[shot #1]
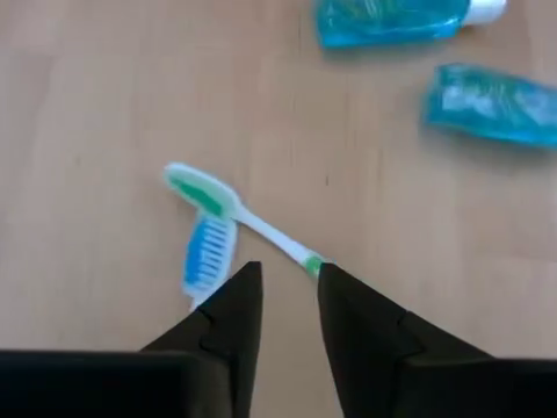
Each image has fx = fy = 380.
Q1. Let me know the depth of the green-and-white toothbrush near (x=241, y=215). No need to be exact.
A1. Roughly 15 centimetres.

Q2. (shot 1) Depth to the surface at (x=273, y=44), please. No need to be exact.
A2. The surface at (x=273, y=44) sits about 18 centimetres away.

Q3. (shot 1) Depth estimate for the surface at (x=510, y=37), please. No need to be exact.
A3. The surface at (x=510, y=37) sits about 21 centimetres away.

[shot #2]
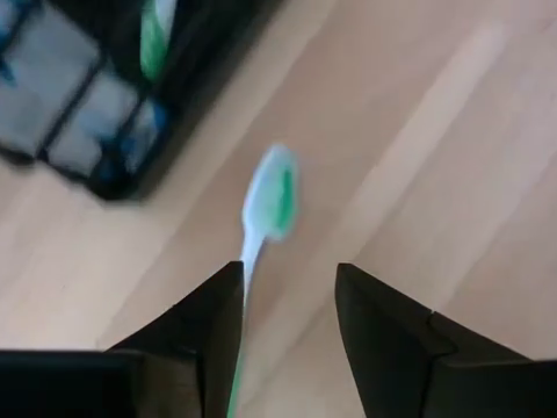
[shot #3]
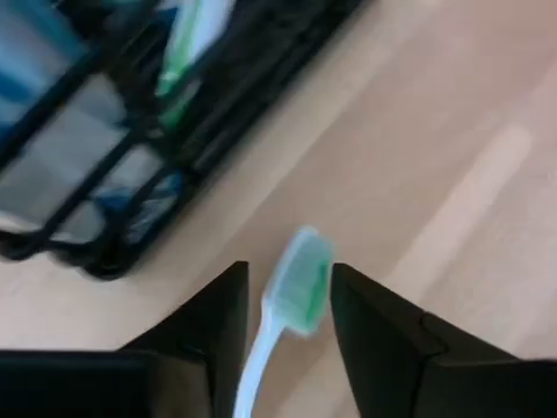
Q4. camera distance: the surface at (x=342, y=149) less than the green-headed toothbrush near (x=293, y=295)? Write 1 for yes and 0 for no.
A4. 0

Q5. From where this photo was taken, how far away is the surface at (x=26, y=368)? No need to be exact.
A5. Roughly 3 centimetres.

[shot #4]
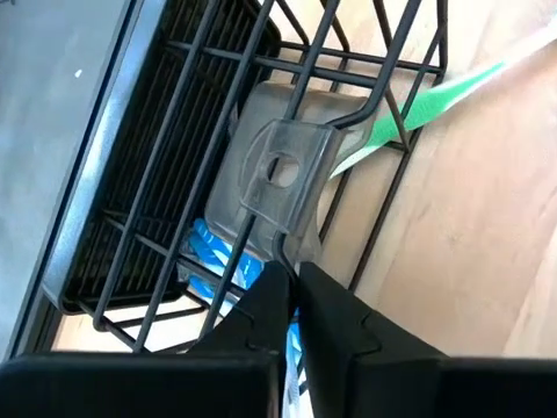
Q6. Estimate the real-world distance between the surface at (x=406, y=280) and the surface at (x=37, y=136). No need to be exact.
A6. My estimate is 203 centimetres.

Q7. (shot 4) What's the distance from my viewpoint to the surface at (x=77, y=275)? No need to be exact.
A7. The surface at (x=77, y=275) sits about 15 centimetres away.

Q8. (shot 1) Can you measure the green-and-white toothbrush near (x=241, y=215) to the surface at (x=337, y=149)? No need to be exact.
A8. Looks like 6 centimetres.

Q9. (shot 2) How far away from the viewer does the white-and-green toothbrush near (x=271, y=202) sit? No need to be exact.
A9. About 14 centimetres.

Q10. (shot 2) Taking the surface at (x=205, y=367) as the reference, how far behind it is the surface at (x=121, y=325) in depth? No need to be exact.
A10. Close to 8 centimetres.

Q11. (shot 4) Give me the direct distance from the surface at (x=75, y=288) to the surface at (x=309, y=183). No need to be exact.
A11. About 11 centimetres.

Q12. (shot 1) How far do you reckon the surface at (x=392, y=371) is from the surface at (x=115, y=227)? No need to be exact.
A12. It comes to 12 centimetres.

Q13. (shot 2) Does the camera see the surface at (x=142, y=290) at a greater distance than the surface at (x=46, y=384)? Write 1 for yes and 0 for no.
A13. 1

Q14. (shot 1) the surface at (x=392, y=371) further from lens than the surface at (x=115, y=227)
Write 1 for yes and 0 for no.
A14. 0

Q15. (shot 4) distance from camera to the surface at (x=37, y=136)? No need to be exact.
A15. About 174 centimetres.

